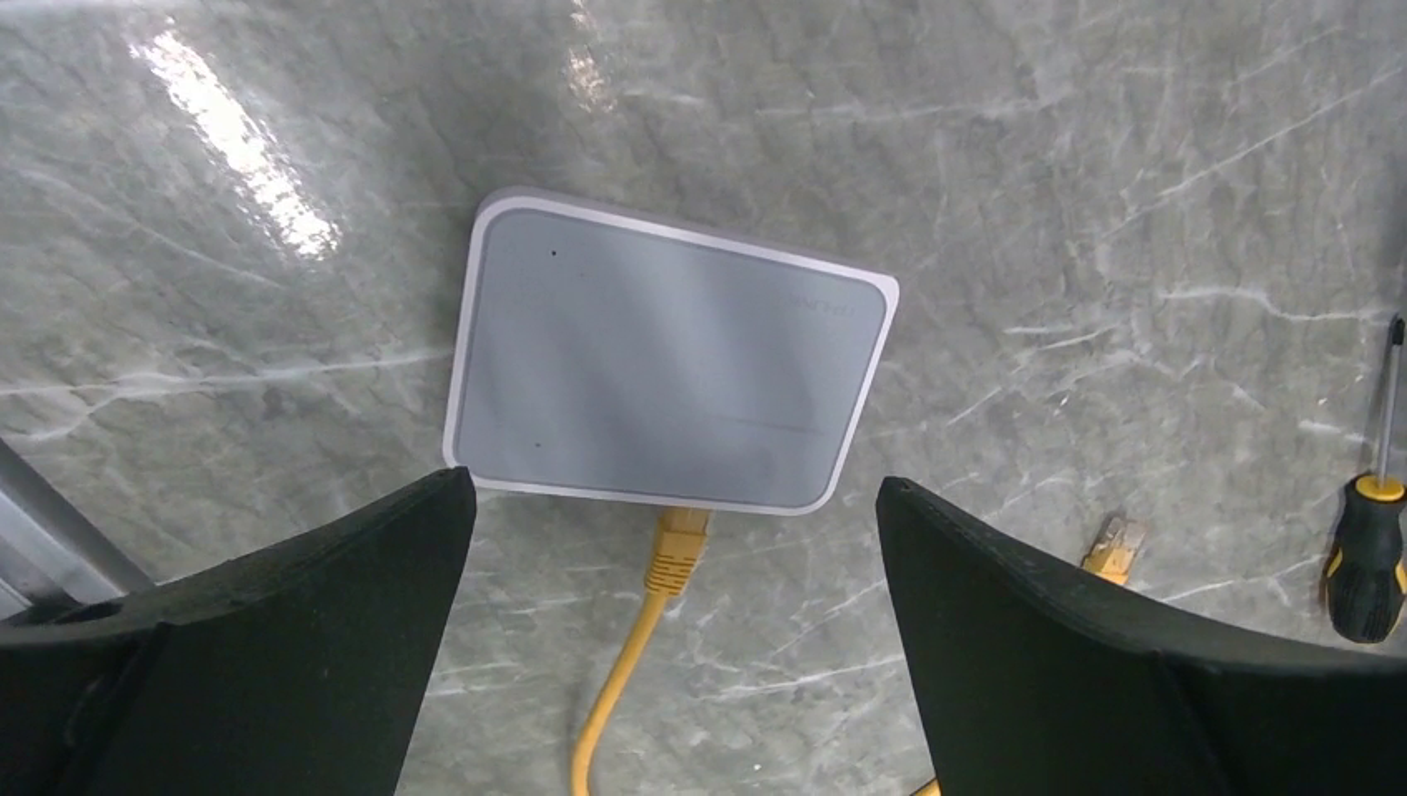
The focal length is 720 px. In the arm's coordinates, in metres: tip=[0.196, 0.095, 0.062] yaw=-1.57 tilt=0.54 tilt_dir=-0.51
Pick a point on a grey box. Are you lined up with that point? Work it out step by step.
Grey box: pixel (664, 373)
Going straight down, the gripper lands at: (642, 424)
Gap right in the picture ≈ 0.006 m
Gap up in the picture ≈ 0.013 m
Picture right, in the arm's axes = (cos(yaw), sin(yaw)) = (cos(-1.57), sin(-1.57)) = (0.001, -1.000)
Picture up, in the arm's axes = (-sin(yaw), cos(yaw)) = (1.000, 0.001)
Move = gap right * picture right + gap up * picture up = 0.006 * (0.001, -1.000) + 0.013 * (1.000, 0.001) = (0.013, -0.006) m
Goal = tip + move = (0.196, 0.095) + (0.013, -0.006) = (0.209, 0.089) m
Length of the move = sqrt(0.013^2 + (-0.006)^2) = 0.014 m
Lined up (within 0.02 m)? 0.014 < 0.02, so yes
